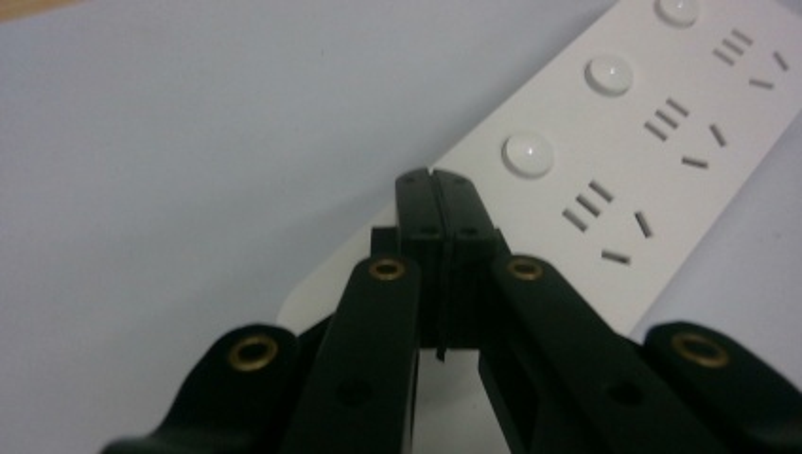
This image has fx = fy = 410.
Where would you grab the power strip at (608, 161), its left or right side, to pull it out toward the nearest side edge of the image? right
I want a half-size crop that excludes the round button at (526, 154). Which half do I discard, left or right? right
Is the power strip closer to the image's left edge than to its right edge? no
